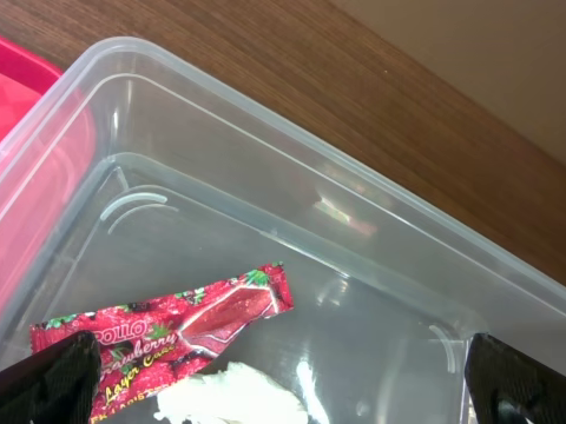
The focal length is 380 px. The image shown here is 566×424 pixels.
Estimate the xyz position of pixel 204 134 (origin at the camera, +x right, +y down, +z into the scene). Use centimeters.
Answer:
(-3.7, -3.7, 18.2)

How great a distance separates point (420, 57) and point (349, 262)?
23.2 centimetres

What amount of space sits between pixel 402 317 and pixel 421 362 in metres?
0.04

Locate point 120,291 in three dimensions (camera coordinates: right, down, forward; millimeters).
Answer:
(-88, 43, 207)

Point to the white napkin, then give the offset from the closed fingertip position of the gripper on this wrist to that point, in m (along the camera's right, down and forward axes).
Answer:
(228, 395), offset (-0.027, 0.058, 0.097)

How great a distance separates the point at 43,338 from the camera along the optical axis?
168 millimetres

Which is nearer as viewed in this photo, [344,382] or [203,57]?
[344,382]

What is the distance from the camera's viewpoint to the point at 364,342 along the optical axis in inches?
10.46

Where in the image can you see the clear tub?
(382, 201)

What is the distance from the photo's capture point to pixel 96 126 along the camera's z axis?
0.17 metres

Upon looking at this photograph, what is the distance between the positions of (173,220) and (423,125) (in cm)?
26.1

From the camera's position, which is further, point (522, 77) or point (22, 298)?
point (522, 77)

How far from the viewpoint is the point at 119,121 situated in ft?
0.61

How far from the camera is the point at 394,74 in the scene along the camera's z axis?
1.214 feet

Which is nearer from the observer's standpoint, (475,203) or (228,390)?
(228,390)

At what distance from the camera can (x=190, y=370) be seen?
186mm

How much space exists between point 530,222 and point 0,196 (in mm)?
450

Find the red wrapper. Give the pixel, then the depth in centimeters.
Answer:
(170,324), 19.2 centimeters

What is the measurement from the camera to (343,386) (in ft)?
0.82

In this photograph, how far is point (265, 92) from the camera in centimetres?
29.6
